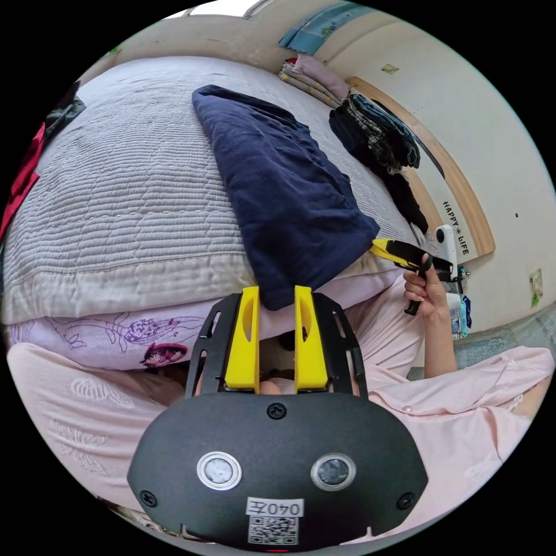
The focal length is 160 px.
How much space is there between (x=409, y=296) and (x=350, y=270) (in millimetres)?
142

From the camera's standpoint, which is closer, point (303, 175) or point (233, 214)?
point (233, 214)

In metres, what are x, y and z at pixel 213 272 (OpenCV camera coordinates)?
(-0.070, -0.010, 0.157)

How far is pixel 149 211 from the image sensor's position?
130mm

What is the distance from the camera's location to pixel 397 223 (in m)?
0.57

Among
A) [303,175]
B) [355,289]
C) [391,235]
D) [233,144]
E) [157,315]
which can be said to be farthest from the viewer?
[391,235]

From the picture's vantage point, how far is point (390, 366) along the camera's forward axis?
0.30 meters

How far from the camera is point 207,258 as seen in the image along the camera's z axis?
0.16m

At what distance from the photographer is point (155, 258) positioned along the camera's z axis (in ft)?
0.42

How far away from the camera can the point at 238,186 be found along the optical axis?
0.535ft

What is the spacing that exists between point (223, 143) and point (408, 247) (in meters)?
0.33

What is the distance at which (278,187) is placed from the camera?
0.17m

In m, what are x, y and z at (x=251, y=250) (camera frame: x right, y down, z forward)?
(-0.033, -0.035, 0.171)

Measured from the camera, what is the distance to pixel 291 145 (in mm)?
228

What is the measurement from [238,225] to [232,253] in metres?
0.04

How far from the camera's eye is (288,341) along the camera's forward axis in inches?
27.85

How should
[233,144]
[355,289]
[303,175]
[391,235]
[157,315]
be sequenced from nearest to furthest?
1. [157,315]
2. [233,144]
3. [303,175]
4. [355,289]
5. [391,235]

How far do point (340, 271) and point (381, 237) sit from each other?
31.2cm

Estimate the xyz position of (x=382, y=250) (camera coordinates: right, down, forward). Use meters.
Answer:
(0.186, -0.059, 0.264)

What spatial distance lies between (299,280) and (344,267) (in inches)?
2.97

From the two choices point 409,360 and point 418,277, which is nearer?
point 418,277

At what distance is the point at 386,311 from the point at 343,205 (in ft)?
0.98

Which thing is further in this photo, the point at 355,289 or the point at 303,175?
the point at 355,289
